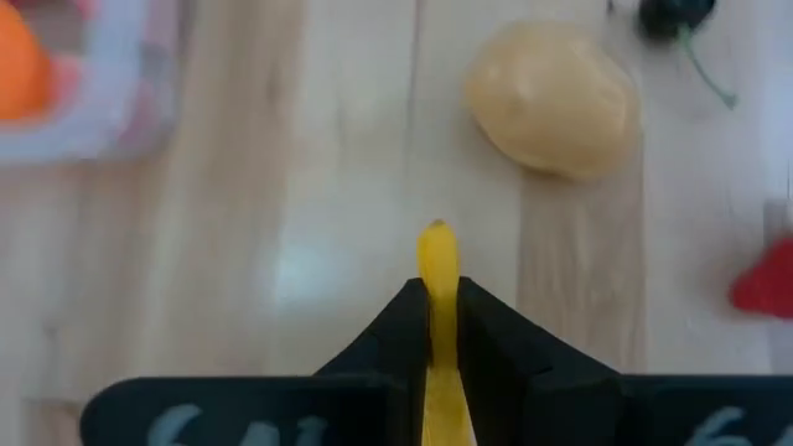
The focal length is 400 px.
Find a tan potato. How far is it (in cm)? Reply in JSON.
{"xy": [552, 98], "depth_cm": 11.9}
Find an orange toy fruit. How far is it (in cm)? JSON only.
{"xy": [26, 67], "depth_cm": 12.3}
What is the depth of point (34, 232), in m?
0.150
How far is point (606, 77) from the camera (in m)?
0.119
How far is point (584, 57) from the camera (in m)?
0.120
